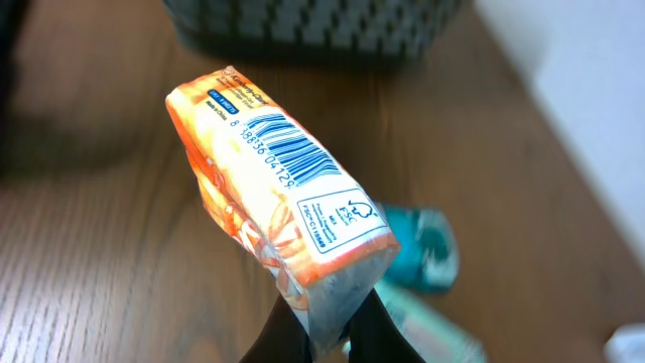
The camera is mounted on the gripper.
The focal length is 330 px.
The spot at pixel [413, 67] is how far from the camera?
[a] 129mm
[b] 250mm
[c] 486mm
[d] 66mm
[c] 486mm
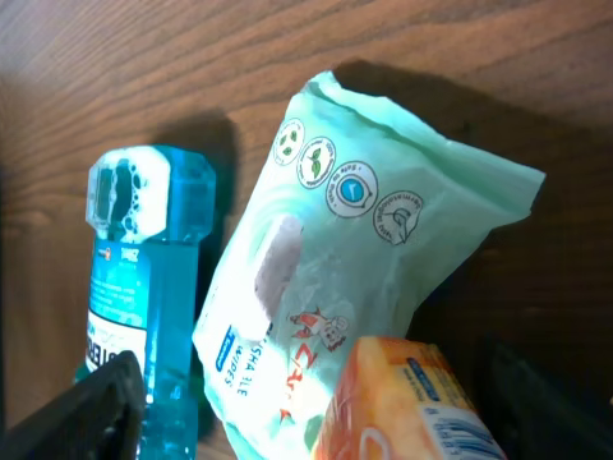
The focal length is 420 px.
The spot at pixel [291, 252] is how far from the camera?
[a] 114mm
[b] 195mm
[a] 114mm
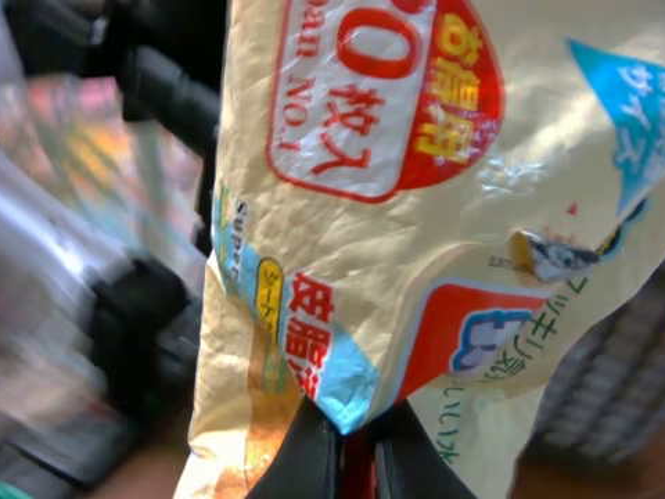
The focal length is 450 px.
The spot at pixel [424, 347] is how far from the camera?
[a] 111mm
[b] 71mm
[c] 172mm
[b] 71mm
